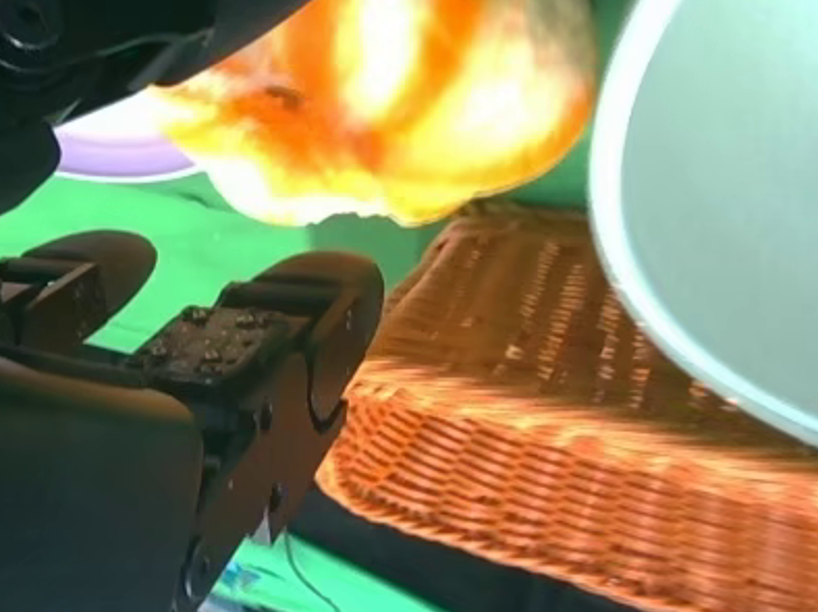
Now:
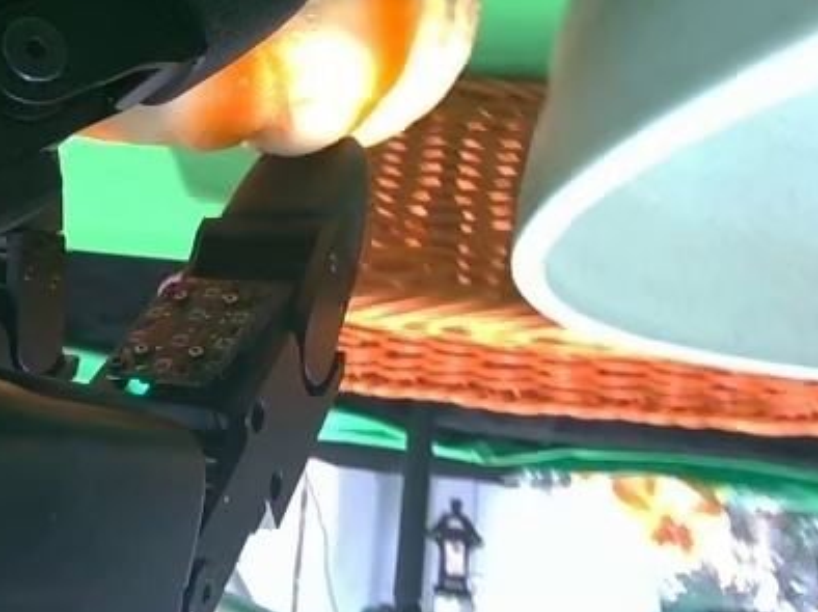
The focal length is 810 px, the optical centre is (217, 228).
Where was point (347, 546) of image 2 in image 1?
out of view
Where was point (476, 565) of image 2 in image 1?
out of view
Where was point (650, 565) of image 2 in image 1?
out of view
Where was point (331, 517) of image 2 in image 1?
out of view
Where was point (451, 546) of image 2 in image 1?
out of view
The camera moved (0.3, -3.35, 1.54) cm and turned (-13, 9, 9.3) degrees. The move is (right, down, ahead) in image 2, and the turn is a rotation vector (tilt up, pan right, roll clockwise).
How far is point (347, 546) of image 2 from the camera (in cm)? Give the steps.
Match in image 1: out of view, so can't triangulate
Depth by eye ≈ 163.6 cm
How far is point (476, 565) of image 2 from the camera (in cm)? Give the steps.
Match in image 1: out of view, so can't triangulate
Depth by eye ≈ 128.8 cm
